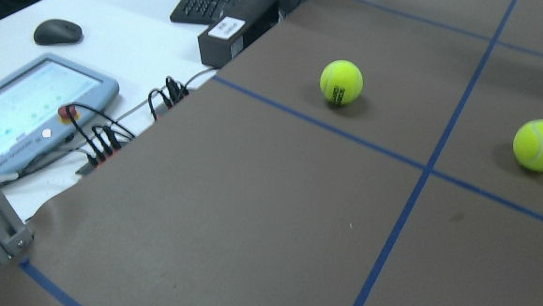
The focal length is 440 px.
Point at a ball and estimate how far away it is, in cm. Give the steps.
Pixel: (540, 145)
Endpoints: (540, 119), (540, 171)
Apparent size = 171 - 119 = 52 px
True size ≈ 7.2 cm
Depth = focal length * true size / apparent size = 440 * 7.2 / 52 = 60.9 cm
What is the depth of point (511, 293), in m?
0.495
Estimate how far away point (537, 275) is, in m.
0.512
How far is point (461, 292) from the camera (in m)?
0.494
